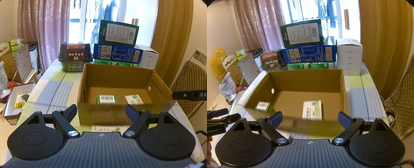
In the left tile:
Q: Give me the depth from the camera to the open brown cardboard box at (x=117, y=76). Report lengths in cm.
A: roughly 43.0 cm
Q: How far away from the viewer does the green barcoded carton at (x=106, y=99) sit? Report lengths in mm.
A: roughly 263 mm
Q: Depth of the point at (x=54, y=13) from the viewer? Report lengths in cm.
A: roughly 104.5 cm
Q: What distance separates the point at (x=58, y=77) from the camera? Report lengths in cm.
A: roughly 50.6 cm
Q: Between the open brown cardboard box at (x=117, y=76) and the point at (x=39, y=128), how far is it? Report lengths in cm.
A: roughly 39.7 cm
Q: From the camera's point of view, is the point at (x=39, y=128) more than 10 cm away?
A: no
